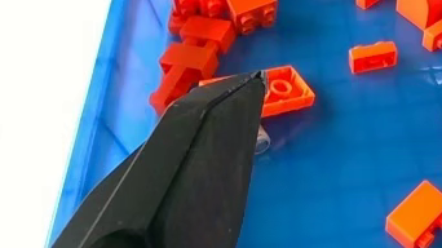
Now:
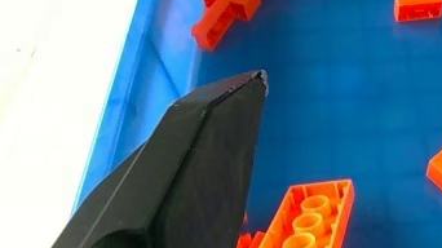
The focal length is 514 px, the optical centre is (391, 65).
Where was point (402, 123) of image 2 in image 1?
[361, 178]
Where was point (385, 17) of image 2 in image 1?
[342, 69]
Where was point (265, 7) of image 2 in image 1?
[222, 68]
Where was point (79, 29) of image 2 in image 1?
[38, 104]
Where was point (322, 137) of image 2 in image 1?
[283, 199]
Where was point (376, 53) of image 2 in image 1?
[334, 108]
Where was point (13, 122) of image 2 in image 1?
out of view
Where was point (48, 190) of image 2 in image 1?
out of view
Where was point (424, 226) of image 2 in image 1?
out of view
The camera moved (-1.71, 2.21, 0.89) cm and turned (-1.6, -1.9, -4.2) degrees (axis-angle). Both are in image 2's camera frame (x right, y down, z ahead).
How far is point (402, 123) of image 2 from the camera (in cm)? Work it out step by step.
Same point in image 1: (361, 178)
Lens distortion: small
Corrected for the turn = (361, 178) rotated by (1.6, 1.9, 4.2) degrees = (371, 161)
Disparity in y = 161 − 123 = 38 px
Pixels from centre = 161 − 65 = 96 px
Depth = (focal length × move down − pixels from centre × move ahead) ÷ disparity = (514 × 2.21 − 96 × 0.89) ÷ 38 = (1135.94 − 85.44) ÷ 38 = 1050.5 ÷ 38 = 27.6 cm
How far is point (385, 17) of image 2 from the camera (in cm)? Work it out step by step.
Same point in image 1: (342, 69)
Lens distortion: small
Corrected for the turn = (342, 69) rotated by (1.6, 1.9, 4.2) degrees = (359, 52)
Disparity in y = 52 − 17 = 35 px
Pixels from centre = 52 − 65 = -13 px
Depth = (focal length × move down − pixels from centre × move ahead) ÷ disparity = (514 × 2.21 − (-13) × 0.89) ÷ 35 = (1135.94 − (-11.57)) ÷ 35 = 1147.51 ÷ 35 = 32.8 cm
